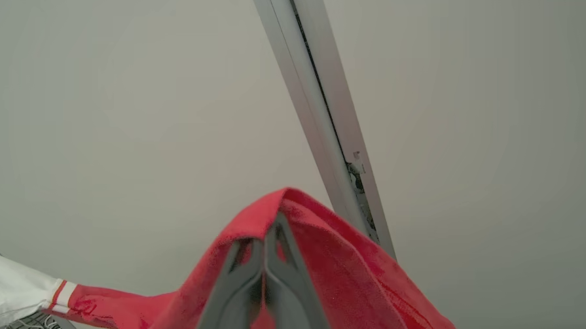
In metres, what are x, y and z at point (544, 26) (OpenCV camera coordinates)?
(0.211, -0.116, 0.298)

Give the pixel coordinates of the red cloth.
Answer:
[364, 286]

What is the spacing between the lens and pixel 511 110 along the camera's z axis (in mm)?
333

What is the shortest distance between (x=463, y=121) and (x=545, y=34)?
0.093 metres

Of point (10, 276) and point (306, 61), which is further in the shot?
point (306, 61)

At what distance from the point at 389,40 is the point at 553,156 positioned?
203mm

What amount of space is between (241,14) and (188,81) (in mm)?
94

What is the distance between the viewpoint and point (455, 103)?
0.339 metres

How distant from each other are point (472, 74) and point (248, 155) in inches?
9.74

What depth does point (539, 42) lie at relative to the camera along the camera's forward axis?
0.304 m

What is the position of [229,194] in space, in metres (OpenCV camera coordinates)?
(-0.085, 0.040, 0.422)

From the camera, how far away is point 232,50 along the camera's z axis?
355 millimetres

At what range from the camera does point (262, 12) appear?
13.29 inches

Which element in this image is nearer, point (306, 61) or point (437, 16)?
point (437, 16)

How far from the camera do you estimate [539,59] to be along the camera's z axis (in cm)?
30.9

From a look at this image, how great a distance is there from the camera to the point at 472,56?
0.317 m

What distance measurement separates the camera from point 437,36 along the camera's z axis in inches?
12.37

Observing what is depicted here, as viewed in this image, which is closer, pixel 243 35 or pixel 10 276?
pixel 10 276
